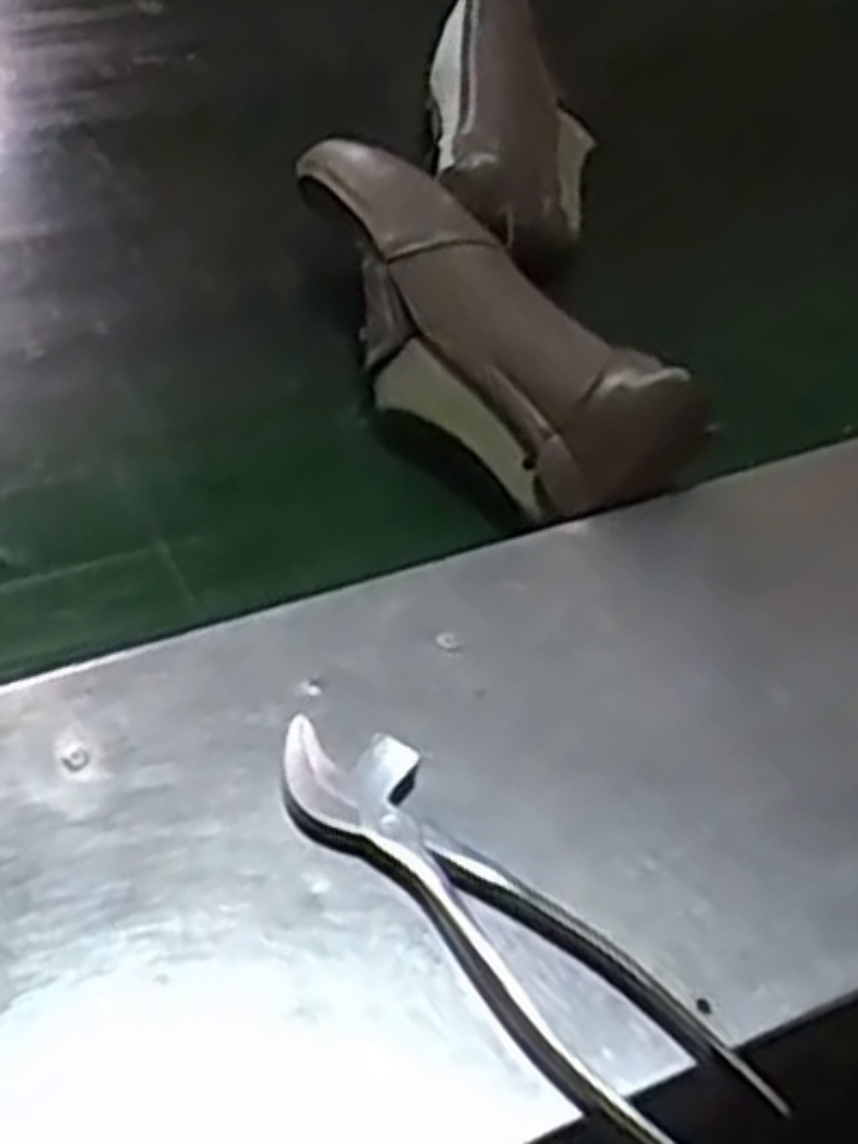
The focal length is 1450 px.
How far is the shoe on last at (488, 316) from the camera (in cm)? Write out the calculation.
Endpoints: (296, 166), (685, 466)
Real size ≈ 24.1 cm
Apparent size = sqrt((685 - 296)^2 + (466 - 166)^2) = 491 px
Distance from the camera = focal length * real size / apparent size = 1450 * 24.1 / 491 = 71.2 cm
